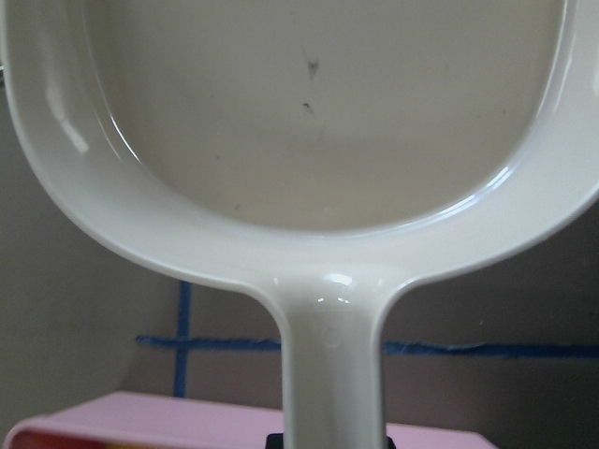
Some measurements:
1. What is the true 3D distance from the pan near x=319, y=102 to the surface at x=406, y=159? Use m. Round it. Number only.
0.04
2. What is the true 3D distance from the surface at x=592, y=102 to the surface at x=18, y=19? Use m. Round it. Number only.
0.22
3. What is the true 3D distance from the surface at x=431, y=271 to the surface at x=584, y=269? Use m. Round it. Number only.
0.26
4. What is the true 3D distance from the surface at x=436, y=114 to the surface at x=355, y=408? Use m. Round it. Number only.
0.12
